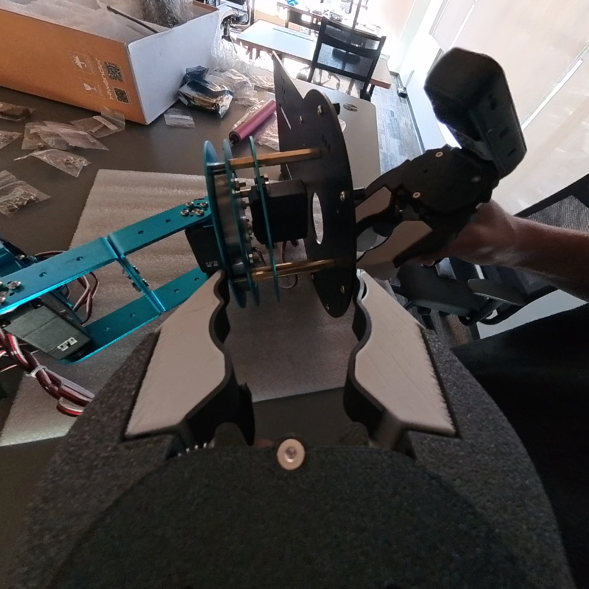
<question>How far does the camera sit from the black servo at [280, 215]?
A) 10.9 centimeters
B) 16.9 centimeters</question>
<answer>B)</answer>
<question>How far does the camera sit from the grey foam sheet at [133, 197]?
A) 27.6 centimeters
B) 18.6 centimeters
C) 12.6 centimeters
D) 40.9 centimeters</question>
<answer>A)</answer>
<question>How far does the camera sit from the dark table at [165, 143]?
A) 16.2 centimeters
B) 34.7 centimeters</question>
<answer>B)</answer>
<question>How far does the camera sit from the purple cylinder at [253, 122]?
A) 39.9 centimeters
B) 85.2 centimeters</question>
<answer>A)</answer>
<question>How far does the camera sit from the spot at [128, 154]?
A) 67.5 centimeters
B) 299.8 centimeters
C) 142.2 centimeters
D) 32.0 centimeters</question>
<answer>D)</answer>
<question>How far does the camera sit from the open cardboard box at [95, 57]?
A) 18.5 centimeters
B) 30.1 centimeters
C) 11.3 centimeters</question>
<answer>B)</answer>
